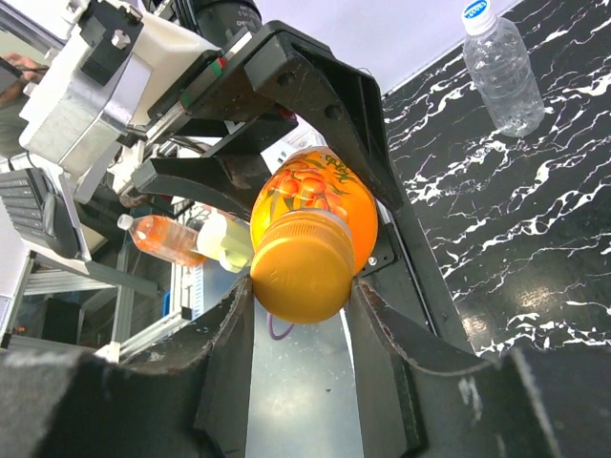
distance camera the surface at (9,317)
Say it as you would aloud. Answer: one thousand seven hundred seventy-six millimetres
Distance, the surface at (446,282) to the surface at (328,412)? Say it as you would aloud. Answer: two hundred fifty-six millimetres
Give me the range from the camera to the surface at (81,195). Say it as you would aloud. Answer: seven hundred nineteen millimetres
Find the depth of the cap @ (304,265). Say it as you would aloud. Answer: one hundred thirty-three millimetres
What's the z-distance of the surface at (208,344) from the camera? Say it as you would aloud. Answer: eighty millimetres
